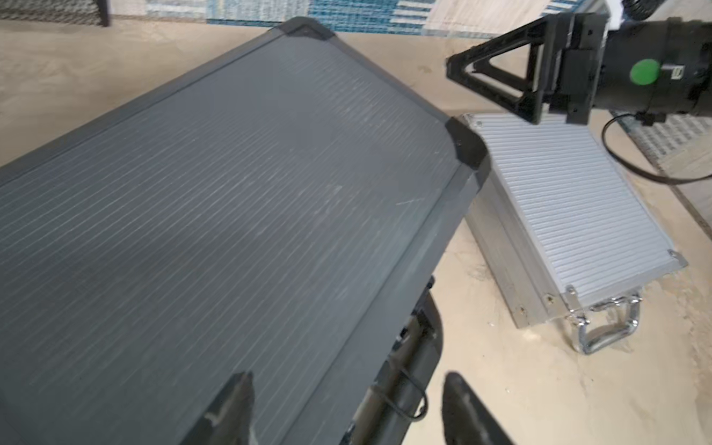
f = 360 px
Estimate the camera's range to point column 293, row 290. Use m. Round it. 0.20
What depth does the camera see point column 553, row 406 at, in m? Round it. 0.34
Find the distance between point column 448, row 378 and the camera. Use m. Round it. 0.10
